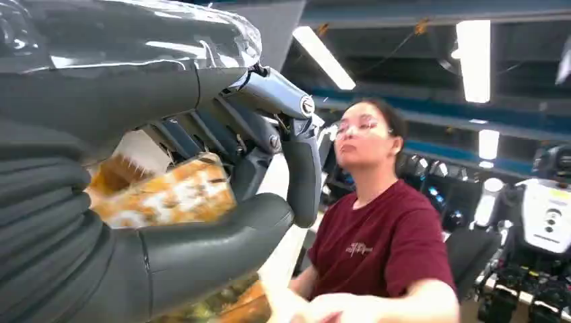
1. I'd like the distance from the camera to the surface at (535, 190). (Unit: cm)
around 148.9 centimeters
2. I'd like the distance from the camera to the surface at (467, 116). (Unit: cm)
around 347.3 centimeters
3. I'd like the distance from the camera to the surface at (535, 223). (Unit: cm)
around 145.2 centimeters
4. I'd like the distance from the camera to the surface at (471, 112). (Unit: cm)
around 346.0 centimeters
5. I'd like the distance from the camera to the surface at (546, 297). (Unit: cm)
around 142.7 centimeters
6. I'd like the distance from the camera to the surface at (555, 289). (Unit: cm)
around 139.8 centimeters
